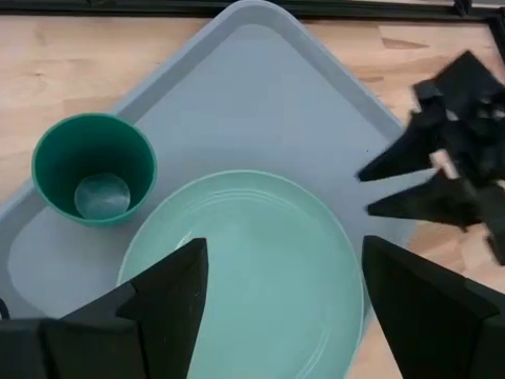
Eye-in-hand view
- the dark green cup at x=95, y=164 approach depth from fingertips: 20.3 centimetres
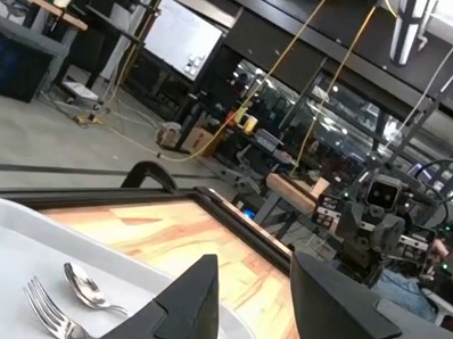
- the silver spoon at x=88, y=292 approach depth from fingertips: 21.3 centimetres
